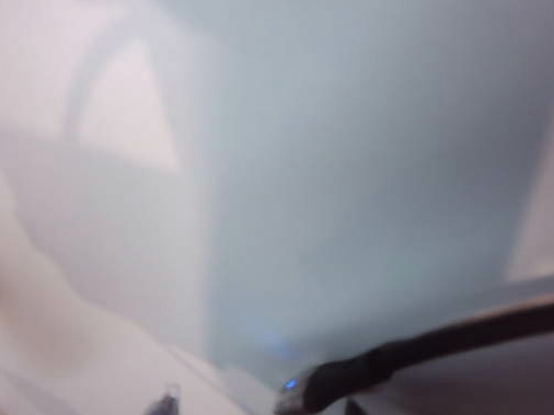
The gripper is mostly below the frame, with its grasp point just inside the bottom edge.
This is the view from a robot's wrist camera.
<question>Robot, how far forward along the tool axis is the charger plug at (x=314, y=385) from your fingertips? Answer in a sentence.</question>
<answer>The remaining forward travel before the fingers are even with the charger plug at (x=314, y=385) is 9 mm.</answer>
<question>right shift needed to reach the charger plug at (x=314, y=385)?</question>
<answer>Yes</answer>
